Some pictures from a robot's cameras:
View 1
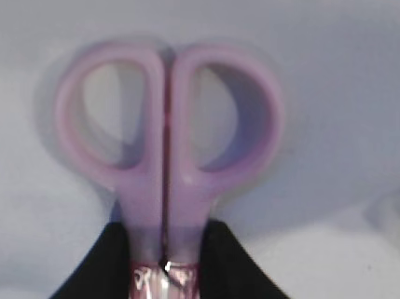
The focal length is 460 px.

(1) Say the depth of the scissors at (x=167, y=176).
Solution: 11.1 centimeters
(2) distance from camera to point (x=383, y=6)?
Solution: 10.1 centimeters
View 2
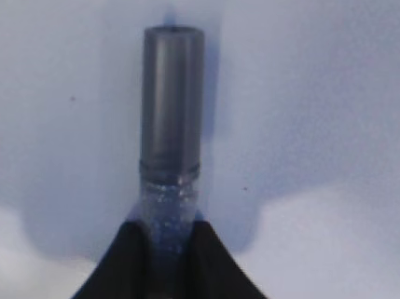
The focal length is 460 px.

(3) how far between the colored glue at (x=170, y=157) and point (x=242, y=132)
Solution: 2.0 centimeters
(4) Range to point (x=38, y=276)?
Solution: 12.3 centimeters
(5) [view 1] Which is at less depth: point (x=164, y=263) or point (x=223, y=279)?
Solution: point (x=223, y=279)
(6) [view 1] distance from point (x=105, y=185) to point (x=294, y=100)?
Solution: 4.9 centimeters
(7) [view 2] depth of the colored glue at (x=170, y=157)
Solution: 10.1 centimeters
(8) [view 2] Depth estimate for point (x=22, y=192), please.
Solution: 11.4 centimeters
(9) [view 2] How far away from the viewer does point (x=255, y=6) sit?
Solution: 10.0 centimeters
